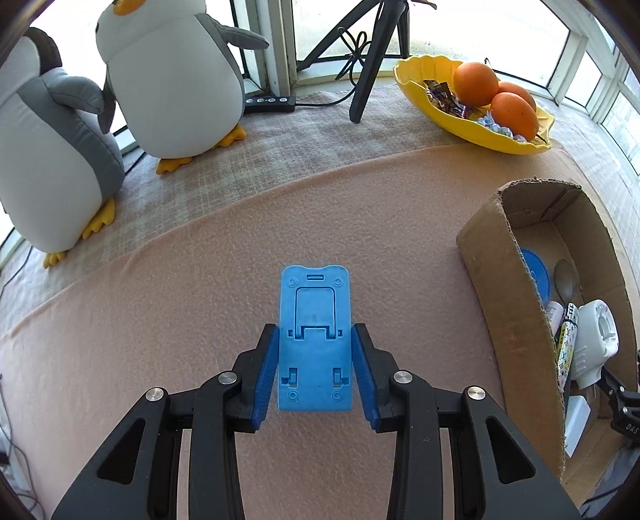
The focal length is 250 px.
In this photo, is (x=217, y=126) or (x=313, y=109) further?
(x=313, y=109)

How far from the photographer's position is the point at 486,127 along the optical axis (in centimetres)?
21.9

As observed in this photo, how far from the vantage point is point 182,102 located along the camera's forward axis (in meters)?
0.159

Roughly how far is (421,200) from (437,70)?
0.256 metres

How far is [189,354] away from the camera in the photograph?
5.63 inches

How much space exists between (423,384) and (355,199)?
0.151 meters

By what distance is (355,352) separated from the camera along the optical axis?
0.350 feet

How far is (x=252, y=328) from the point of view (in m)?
0.151

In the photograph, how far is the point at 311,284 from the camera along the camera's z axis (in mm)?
131

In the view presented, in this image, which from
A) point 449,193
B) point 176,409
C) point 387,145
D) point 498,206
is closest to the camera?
point 176,409

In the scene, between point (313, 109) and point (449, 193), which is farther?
point (313, 109)

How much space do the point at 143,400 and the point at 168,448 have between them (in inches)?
0.75

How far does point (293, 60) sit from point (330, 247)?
0.828 feet

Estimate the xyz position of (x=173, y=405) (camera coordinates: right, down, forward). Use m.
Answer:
(-0.050, 0.050, 0.064)

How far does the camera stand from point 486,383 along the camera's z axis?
0.130m

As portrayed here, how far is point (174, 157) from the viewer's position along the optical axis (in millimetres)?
207

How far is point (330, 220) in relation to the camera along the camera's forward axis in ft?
0.605

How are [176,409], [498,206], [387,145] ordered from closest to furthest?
1. [176,409]
2. [498,206]
3. [387,145]

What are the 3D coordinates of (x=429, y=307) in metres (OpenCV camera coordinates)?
(0.074, 0.032, 0.155)

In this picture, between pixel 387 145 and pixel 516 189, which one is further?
pixel 387 145

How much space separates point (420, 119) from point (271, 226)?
0.223 metres

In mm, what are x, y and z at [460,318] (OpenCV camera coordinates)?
(98, 40, 151)

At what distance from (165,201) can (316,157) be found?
0.491 ft
